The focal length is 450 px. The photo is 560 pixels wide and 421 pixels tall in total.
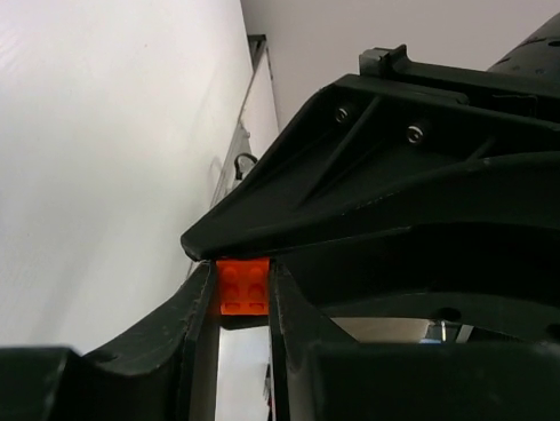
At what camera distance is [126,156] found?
0.37 metres

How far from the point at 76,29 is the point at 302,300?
285mm

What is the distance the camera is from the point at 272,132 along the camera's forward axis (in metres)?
0.89

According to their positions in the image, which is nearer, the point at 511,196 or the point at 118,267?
the point at 511,196

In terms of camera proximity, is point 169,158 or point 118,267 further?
point 169,158

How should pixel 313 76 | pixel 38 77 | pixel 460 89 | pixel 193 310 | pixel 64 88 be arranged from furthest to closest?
1. pixel 313 76
2. pixel 64 88
3. pixel 38 77
4. pixel 460 89
5. pixel 193 310

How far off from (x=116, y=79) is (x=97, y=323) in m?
0.19

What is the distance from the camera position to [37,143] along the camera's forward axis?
0.886 feet

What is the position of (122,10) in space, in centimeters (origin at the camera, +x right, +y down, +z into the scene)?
(-12.7, -16.1, 35.8)

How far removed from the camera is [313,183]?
5.59 inches

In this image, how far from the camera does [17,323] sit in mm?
259

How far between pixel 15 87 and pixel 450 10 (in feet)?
2.23

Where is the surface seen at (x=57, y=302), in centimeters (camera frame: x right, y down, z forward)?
(-14.9, 6.2, 29.3)

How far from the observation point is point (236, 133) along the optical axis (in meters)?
0.68

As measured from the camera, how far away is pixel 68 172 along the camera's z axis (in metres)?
0.30

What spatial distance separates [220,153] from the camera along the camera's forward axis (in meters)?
0.61

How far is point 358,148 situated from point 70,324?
0.26m

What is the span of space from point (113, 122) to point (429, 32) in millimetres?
598

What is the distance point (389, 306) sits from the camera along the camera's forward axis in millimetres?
152

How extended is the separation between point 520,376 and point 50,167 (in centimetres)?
30.2

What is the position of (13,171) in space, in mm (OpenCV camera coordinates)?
(-154, -23, 251)

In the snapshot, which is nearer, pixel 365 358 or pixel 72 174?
pixel 365 358

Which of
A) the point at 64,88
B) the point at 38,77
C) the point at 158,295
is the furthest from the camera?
the point at 158,295
